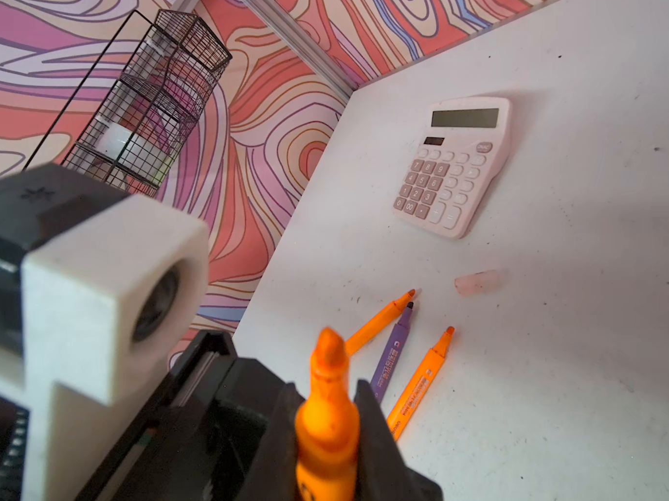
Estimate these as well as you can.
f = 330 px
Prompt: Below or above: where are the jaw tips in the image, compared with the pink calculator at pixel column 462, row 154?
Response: Below.

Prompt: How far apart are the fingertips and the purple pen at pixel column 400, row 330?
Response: 10.2 inches.

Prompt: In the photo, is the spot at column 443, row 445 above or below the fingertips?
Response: Below.

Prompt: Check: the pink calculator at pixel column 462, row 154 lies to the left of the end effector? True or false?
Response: False.

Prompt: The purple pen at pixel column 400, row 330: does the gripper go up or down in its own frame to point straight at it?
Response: Down.

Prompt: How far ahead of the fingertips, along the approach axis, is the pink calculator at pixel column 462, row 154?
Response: 11.4 inches.

